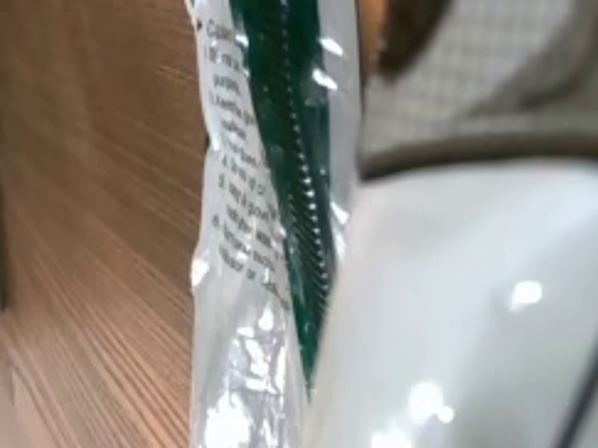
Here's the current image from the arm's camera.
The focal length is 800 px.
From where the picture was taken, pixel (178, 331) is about 7.6 in away.
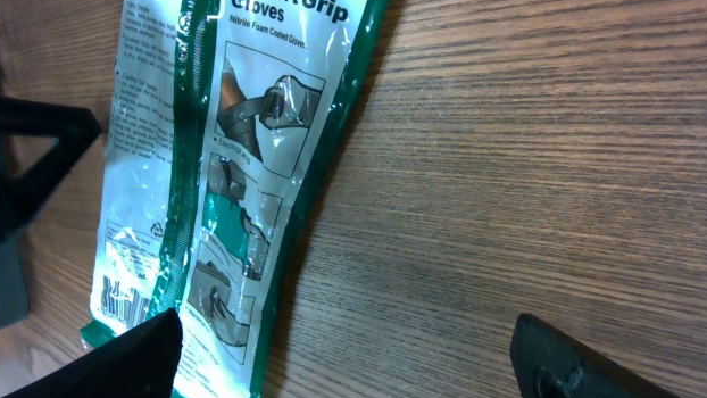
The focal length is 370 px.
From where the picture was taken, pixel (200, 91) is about 6.2 in away.
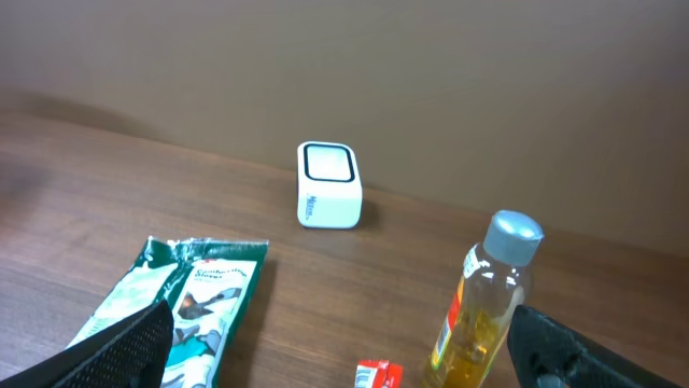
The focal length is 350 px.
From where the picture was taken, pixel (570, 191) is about 22.1 in away.
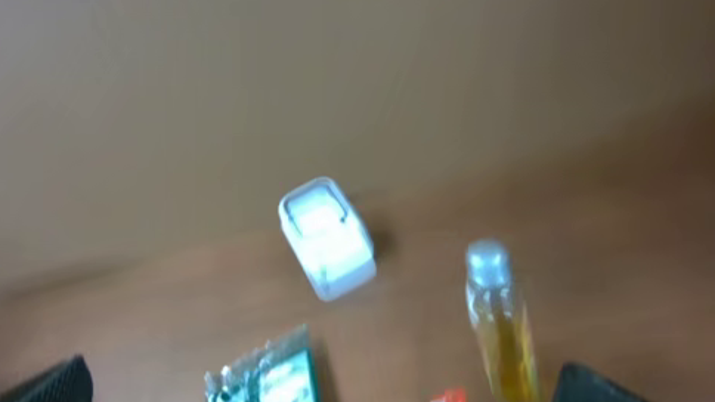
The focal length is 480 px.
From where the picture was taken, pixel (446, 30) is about 24.9 in away.
